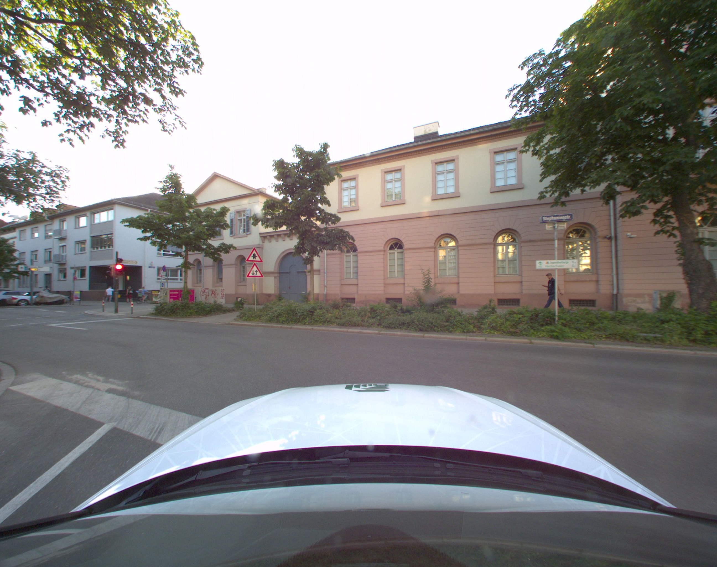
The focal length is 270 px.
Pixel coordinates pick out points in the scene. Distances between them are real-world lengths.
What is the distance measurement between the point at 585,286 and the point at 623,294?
141 centimetres

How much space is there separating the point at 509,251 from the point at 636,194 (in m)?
7.44

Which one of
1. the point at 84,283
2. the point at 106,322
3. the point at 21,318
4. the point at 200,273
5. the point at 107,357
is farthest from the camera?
the point at 84,283

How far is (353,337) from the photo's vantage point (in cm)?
855

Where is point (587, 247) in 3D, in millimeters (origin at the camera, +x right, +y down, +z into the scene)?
(10811, -1665, 12976)

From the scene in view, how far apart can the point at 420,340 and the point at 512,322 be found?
340cm

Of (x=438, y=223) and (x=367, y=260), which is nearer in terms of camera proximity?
(x=438, y=223)

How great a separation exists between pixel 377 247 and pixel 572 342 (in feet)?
37.0

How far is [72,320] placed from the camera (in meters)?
14.2

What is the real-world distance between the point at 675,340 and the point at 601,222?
7557 millimetres

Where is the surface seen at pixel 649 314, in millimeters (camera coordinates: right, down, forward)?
(8529, 970, 7986)

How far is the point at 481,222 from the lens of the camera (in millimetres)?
14424

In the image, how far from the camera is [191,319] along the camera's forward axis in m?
14.1

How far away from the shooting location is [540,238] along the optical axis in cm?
1326

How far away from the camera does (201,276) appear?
23.4 meters

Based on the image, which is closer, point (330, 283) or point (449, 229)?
point (449, 229)

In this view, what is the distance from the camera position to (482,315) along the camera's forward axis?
9.90m

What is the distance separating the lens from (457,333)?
860cm

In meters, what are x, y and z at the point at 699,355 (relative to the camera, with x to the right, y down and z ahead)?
(7.42, 1.60, 5.92)

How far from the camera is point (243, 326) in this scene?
38.8ft

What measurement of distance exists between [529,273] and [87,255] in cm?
4371

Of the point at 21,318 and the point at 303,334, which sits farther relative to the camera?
the point at 21,318

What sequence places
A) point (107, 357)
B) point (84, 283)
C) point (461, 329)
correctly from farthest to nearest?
point (84, 283) → point (461, 329) → point (107, 357)
